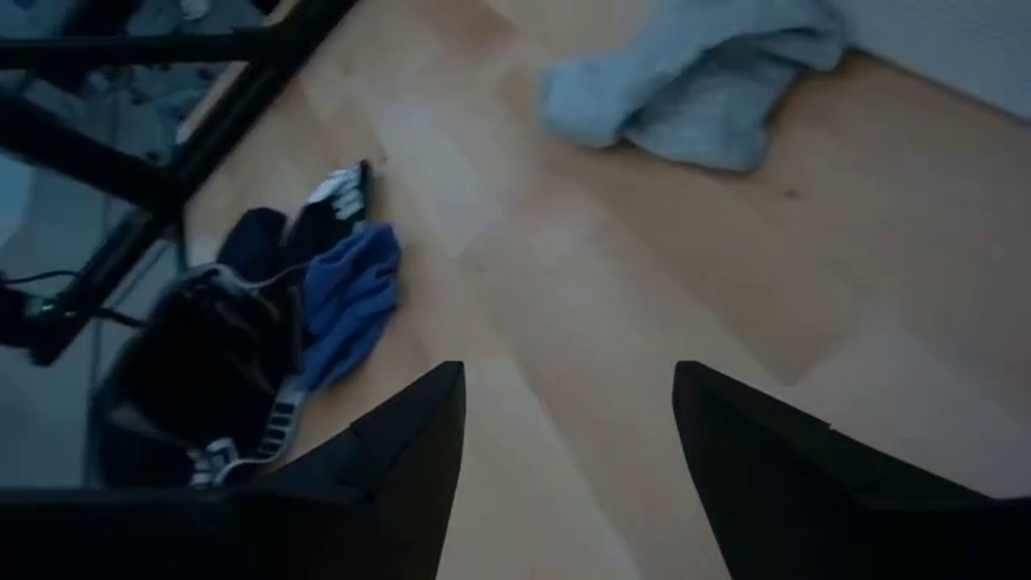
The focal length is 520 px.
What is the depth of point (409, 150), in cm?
39.0
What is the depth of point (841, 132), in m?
0.222
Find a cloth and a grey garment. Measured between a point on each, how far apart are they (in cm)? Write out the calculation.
Cloth: pixel (351, 290), depth ≈ 31.9 cm
Grey garment: pixel (679, 94), depth ≈ 24.8 cm
Offset in the image plane ≈ 20.2 cm
Depth offset = 31.9 - 24.8 = 7.1 cm
Total distance = sqrt(offset in the image plane^2 + depth offset^2) = sqrt(20.2^2 + 7.1^2) = 21.4 cm
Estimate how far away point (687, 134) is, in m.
0.244
